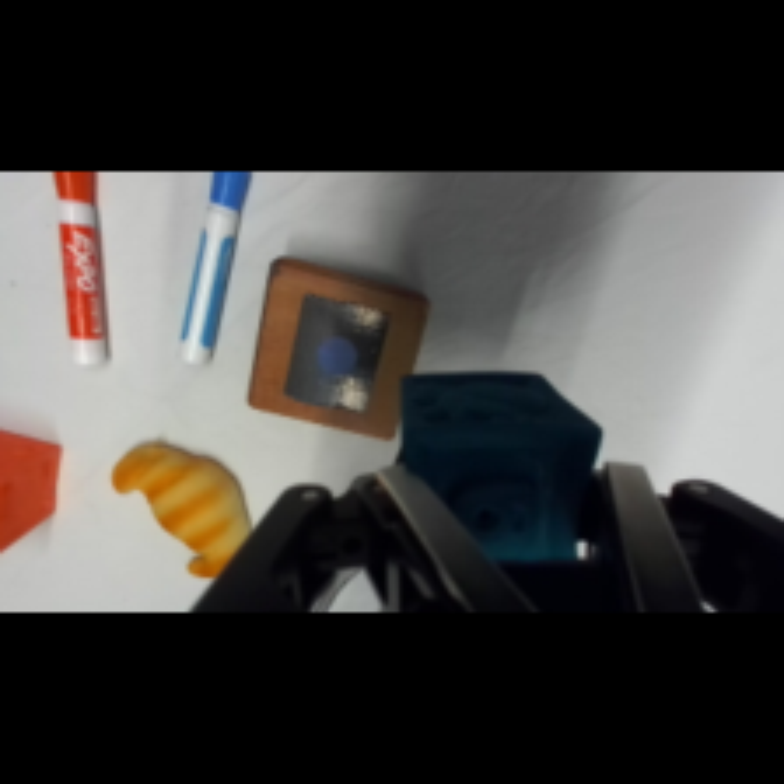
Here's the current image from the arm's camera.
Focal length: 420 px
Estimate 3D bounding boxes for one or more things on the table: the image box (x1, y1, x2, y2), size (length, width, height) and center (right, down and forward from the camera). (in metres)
blue marker: [182, 172, 252, 364]; [0.115, 0.021, 0.016]; [-0.106, -0.074, 0.256] m
red marker: [56, 172, 108, 368]; [0.111, 0.017, 0.016]; [-0.183, -0.072, 0.256] m

